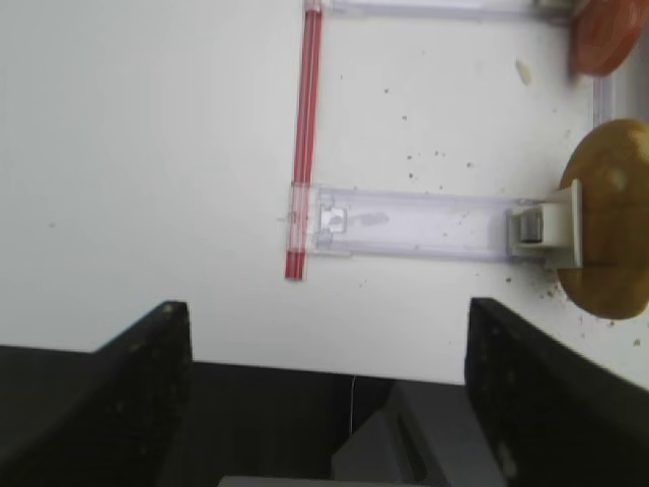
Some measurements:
Is the gripper pointing at the red strip at (305,144) tightly enough, meaning within 0.03 m? Reply YES or NO.

YES

